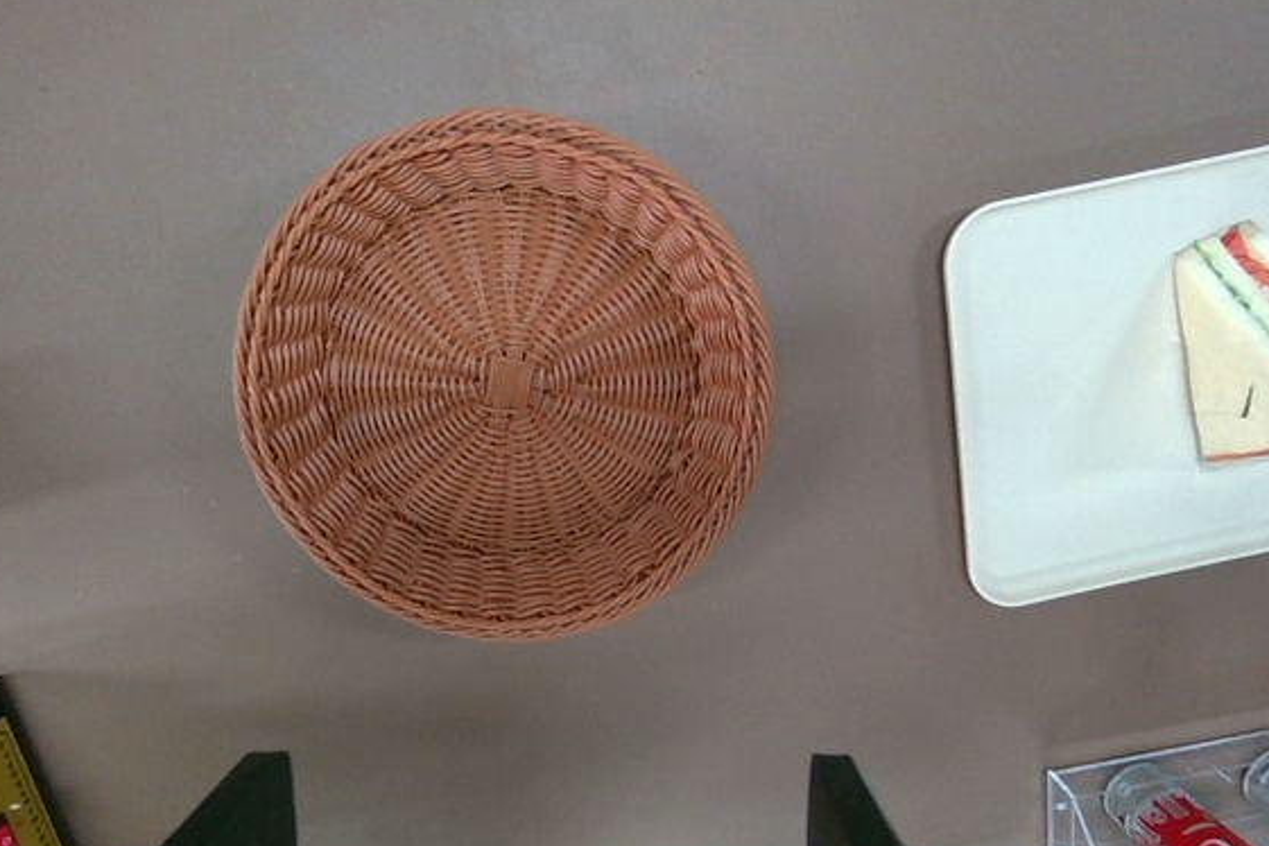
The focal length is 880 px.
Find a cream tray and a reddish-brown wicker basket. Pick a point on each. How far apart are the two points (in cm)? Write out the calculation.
Cream tray: pixel (1071, 383), depth ≈ 55.6 cm
Reddish-brown wicker basket: pixel (507, 372), depth ≈ 51.5 cm
Offset across the image ≈ 35.3 cm
Depth offset = 55.6 − 51.5 = 4.1 cm
Straight-line distance = √(offset across the image² + depth offset²) = √(35.3² + 4.1²) = 35.5 cm
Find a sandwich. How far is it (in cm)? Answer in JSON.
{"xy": [1263, 340], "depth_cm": 49.5}
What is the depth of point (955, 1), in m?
0.485
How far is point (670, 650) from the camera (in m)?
0.593
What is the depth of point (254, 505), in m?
0.543
